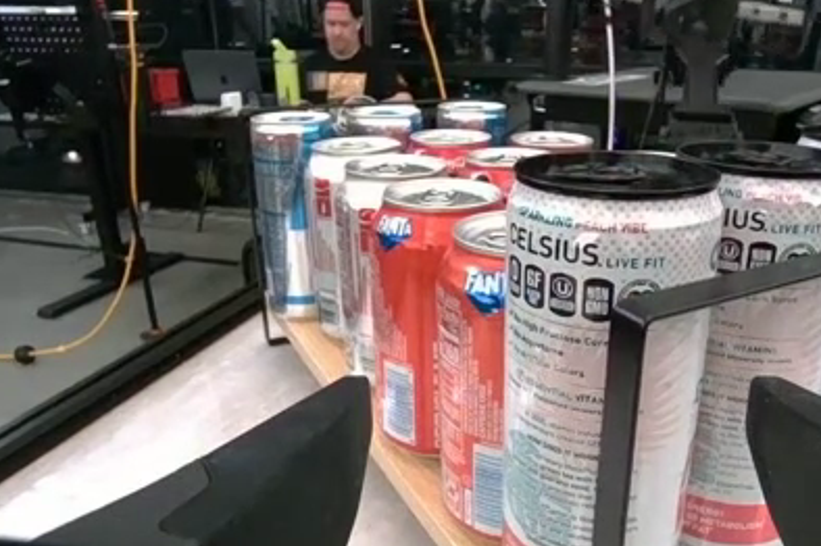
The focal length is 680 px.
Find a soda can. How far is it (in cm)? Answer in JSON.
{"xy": [426, 205], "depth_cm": 28.2}
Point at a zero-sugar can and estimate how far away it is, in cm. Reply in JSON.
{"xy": [471, 280], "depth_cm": 22.9}
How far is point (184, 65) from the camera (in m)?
2.211
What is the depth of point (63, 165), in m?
3.450
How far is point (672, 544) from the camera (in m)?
0.202
